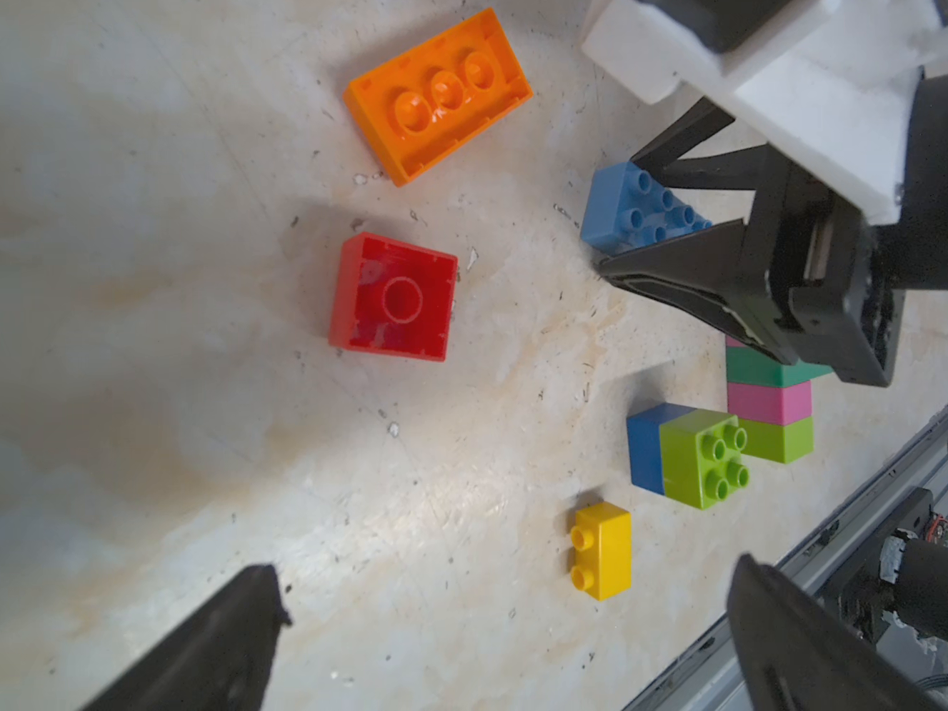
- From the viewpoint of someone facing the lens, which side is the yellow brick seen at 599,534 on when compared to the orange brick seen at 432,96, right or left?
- Left
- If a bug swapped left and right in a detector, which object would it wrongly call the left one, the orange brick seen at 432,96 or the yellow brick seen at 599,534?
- The yellow brick
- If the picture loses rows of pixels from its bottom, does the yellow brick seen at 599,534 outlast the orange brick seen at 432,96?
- No
